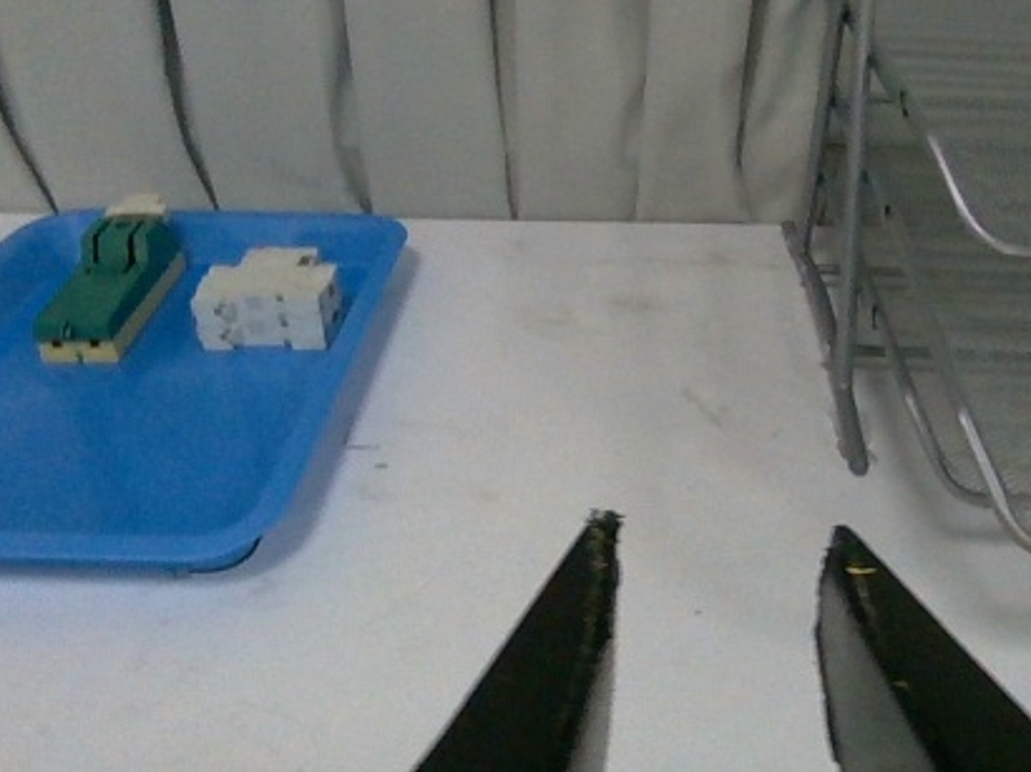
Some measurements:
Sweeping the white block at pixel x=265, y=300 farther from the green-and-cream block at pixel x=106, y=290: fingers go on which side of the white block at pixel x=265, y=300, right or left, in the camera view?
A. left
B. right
A

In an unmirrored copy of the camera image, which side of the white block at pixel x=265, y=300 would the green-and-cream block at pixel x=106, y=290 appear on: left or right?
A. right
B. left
B

